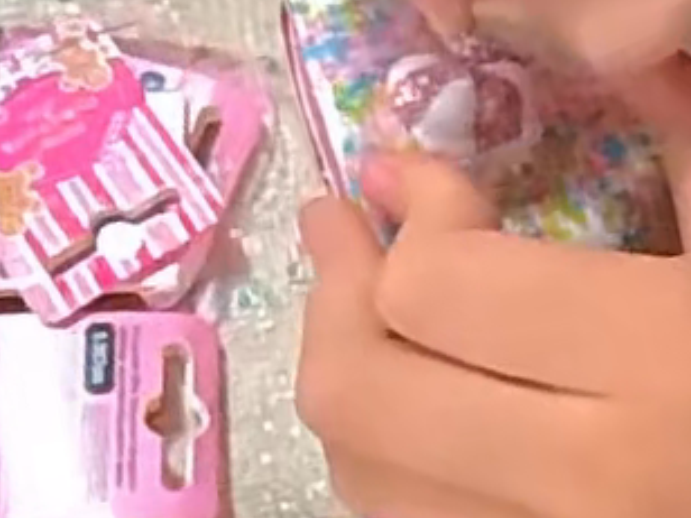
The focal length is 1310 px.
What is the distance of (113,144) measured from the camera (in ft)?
0.915

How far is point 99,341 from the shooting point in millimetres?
264

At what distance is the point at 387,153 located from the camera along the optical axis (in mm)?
226

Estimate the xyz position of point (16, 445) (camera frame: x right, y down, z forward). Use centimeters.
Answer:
(-6.4, 3.6, 25.4)

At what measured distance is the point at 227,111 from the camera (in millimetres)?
290

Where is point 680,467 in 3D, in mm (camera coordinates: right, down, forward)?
(47, 29, 182)

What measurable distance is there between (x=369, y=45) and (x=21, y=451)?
10.2cm

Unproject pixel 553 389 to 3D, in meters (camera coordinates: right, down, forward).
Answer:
(0.030, 0.019, 0.187)

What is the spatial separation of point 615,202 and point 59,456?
0.379 ft

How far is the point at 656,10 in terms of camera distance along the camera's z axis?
0.664 feet

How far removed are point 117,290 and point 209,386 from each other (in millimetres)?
27

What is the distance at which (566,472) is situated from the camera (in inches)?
7.38

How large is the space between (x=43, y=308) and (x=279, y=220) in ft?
0.178

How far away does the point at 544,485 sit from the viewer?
0.622 ft

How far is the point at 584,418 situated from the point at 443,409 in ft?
0.069

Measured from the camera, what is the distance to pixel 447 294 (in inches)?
7.54

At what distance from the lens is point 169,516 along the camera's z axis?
250 millimetres
